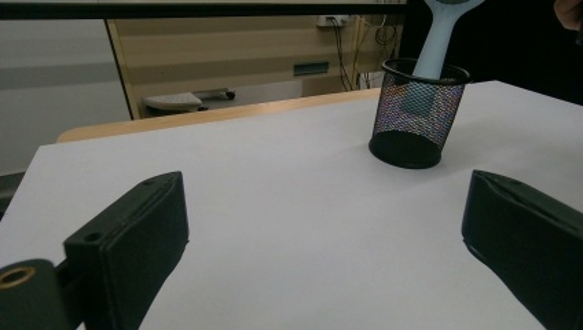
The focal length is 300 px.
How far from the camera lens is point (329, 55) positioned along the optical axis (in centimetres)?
158.0

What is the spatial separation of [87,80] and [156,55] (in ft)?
0.915

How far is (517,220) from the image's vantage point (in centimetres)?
7.4

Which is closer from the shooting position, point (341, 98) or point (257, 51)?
point (341, 98)

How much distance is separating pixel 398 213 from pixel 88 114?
53.16 inches

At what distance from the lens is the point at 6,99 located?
3.509 ft

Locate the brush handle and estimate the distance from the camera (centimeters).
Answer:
(442, 41), 29.6 centimeters

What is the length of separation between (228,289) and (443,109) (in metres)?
0.253

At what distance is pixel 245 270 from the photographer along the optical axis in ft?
0.674

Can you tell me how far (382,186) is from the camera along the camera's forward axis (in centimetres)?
29.4

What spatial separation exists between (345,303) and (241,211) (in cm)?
11.5

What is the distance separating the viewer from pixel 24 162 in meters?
1.183

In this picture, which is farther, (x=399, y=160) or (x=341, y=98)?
(x=341, y=98)

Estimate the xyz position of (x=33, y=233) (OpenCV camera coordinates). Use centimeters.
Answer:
(-19.8, 5.2, 22.7)

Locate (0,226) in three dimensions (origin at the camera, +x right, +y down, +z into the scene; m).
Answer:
(-0.228, 0.048, 0.232)

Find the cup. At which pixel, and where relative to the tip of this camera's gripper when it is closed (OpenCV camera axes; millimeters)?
[415, 116], offset (114, -56, 183)

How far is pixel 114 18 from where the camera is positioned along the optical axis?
2.868 ft

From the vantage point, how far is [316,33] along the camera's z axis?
58.69 inches

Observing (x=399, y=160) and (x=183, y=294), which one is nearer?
(x=183, y=294)
